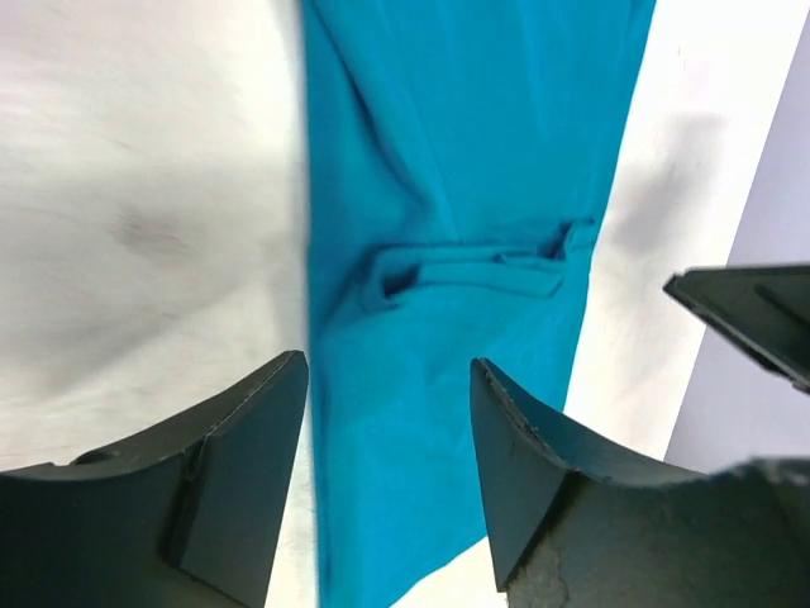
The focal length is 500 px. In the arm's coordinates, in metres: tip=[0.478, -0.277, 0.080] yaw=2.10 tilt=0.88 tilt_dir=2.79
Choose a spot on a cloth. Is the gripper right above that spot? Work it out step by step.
Cloth: at (468, 120)
Where the gripper would land: (284, 309)
Offset right in the picture ≈ 0.094 m
Offset up in the picture ≈ 0.068 m
Picture right, in the arm's axes = (cos(yaw), sin(yaw)) = (cos(2.10), sin(2.10)) = (-0.505, 0.863)
Picture up, in the arm's axes = (-sin(yaw), cos(yaw)) = (-0.863, -0.505)
Move = offset right × picture right + offset up × picture up = 0.094 × (-0.505, 0.863) + 0.068 × (-0.863, -0.505) = (-0.106, 0.047) m
New position = tip + move = (0.478, -0.277) + (-0.106, 0.047) = (0.372, -0.230) m
Distance to move = √((-0.106)² + 0.047²) = 0.116 m
Lined up (within 0.02 m)? 0.116 ≥ 0.02, so no
